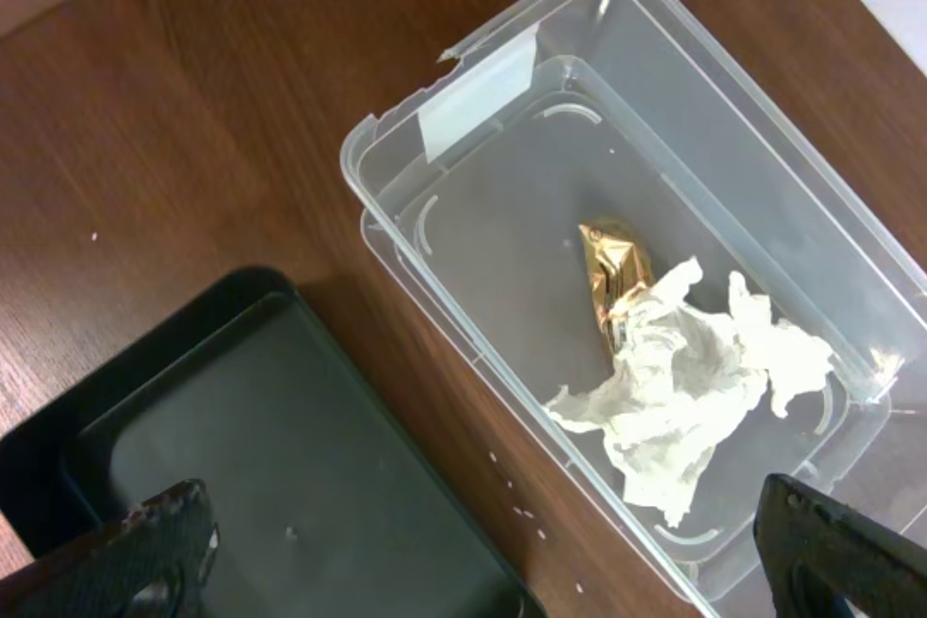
Compared with the shallow black tray at (232, 404), the gold wrapper sits to the right in the photo.
The way the shallow black tray at (232, 404) must go, vertically in the frame, to land at the gold wrapper is up.
